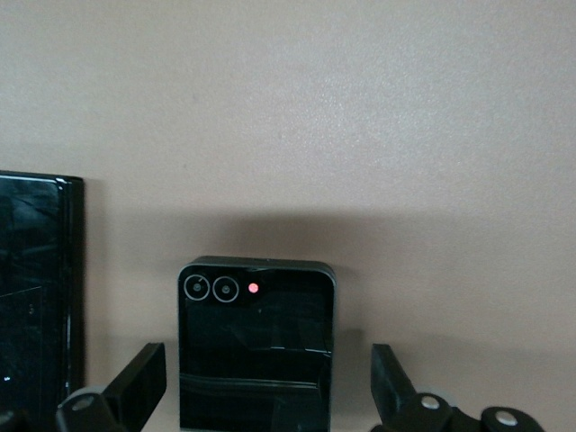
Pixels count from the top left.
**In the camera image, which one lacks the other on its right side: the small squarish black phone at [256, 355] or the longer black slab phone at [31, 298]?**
The small squarish black phone.

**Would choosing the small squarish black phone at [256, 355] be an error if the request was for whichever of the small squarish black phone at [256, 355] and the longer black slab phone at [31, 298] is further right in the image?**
No.

